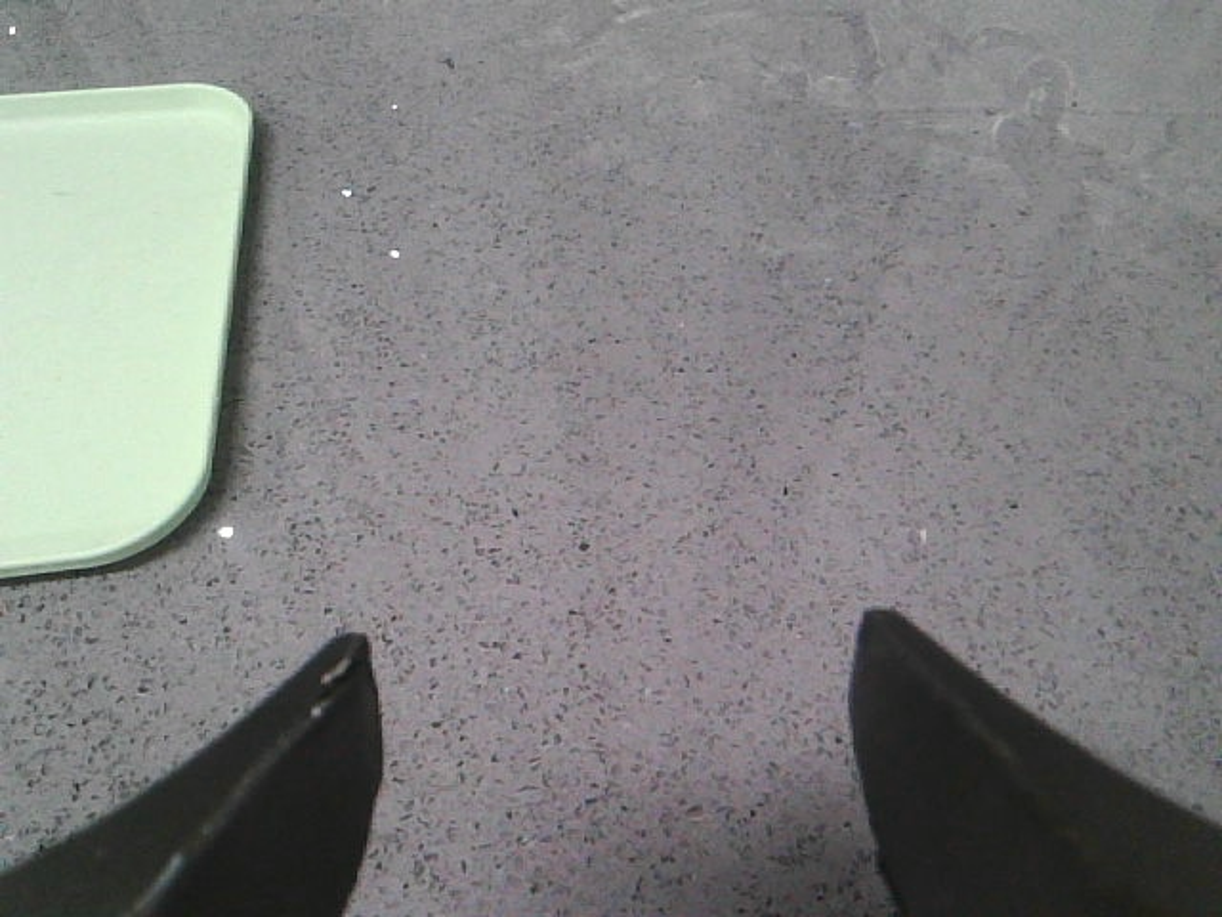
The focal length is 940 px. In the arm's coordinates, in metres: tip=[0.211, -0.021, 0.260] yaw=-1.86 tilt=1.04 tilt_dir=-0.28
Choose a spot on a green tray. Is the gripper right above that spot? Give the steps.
Green tray: pixel (121, 180)
Spot straight below the gripper: below the picture
Gap right in the picture ≈ -0.225 m
Gap up in the picture ≈ 0.312 m
Picture right, in the arm's axes = (cos(yaw), sin(yaw)) = (cos(-1.86), sin(-1.86)) = (-0.285, -0.958)
Picture up, in the arm's axes = (-sin(yaw), cos(yaw)) = (0.958, -0.285)
Move = gap right × picture right + gap up × picture up = -0.225 × (-0.285, -0.958) + 0.312 × (0.958, -0.285) = (0.363, 0.127) m
New position = tip + move = (0.211, -0.021) + (0.363, 0.127) = (0.574, 0.106) m
Distance to move = √(0.363² + 0.127²) = 0.385 m
Lined up (within 0.02 m)? 0.385 ≥ 0.02, so no
